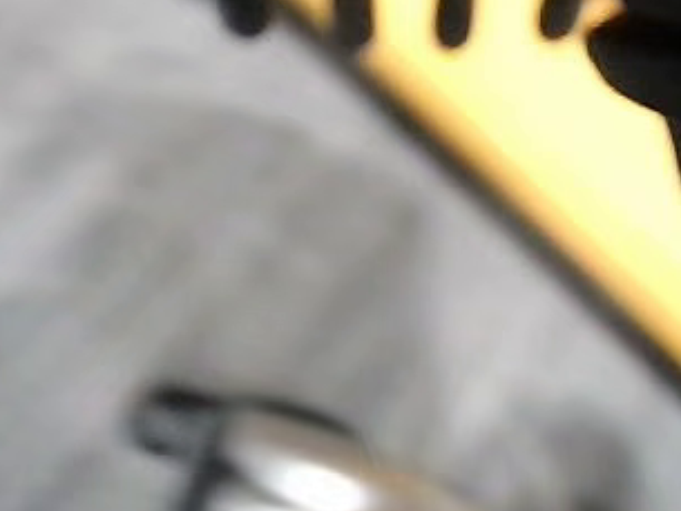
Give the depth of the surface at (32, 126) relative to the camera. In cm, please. 52.9 cm
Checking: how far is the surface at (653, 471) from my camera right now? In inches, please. 23.4 in
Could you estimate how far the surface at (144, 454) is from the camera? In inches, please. 20.4 in
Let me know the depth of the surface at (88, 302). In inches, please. 20.6 in
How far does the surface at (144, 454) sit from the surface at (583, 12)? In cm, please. 47.1 cm
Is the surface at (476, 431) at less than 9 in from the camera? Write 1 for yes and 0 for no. 0
